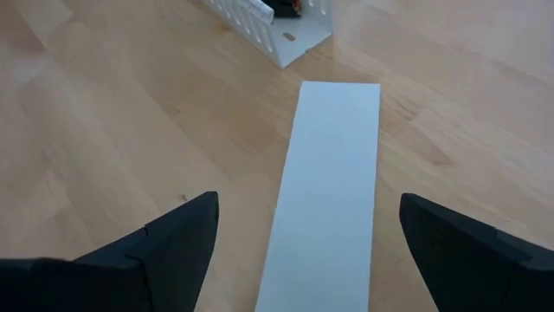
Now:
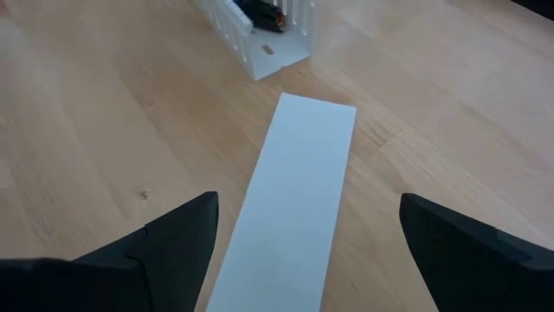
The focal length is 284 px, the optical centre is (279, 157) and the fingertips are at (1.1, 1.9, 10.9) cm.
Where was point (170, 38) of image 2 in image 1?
[190, 45]
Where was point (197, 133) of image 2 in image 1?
[228, 134]
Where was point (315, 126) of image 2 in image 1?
[341, 110]
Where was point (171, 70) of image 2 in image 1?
[195, 75]
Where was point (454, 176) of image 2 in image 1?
[498, 140]
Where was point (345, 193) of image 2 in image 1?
[380, 172]
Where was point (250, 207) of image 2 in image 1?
[284, 208]
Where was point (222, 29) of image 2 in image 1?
[242, 24]
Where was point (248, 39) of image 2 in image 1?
[270, 27]
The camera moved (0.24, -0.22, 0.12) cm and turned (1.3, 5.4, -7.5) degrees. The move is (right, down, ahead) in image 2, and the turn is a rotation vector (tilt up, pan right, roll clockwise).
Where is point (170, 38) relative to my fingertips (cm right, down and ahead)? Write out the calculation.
In image 1: (190, 45)
Lens distortion: small
Without the rotation = (190, 45) rotated by (-1.3, -5.4, 7.5) degrees = (176, 36)
Shift in x = 176 - 170 = 6 px, too small to triangulate
Depth ≈ 24.2 cm
Right of the camera = (x - centre x) · depth / focal length = (170 - 279) · 24.2 / 284 = -9.3 cm
Down from the camera = (y - centre y) · depth / focal length = (38 - 157) · 24.2 / 284 = -10.1 cm
Offset = (right, down, depth) - fingertips = (-9.3, -10.1, 24.2) - (1.1, 1.9, 10.9) = (-10.4, -12.0, 13.3) cm
If I closed now, would that point be between the fingertips? no
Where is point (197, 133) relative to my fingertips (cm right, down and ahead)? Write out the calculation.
In image 1: (228, 134)
Lens distortion: small
Without the rotation = (228, 134) rotated by (-1.3, -5.4, 7.5) degrees = (203, 132)
Shift in x = 203 - 197 = 6 px, too small to triangulate
Depth ≈ 19.4 cm
Right of the camera = (x - centre x) · depth / focal length = (197 - 279) · 19.4 / 284 = -5.6 cm
Down from the camera = (y - centre y) · depth / focal length = (133 - 157) · 19.4 / 284 = -1.6 cm
Offset = (right, down, depth) - fingertips = (-5.6, -1.6, 19.4) - (1.1, 1.9, 10.9) = (-6.7, -3.5, 8.5) cm
If I closed now, would that point be between the fingertips? no
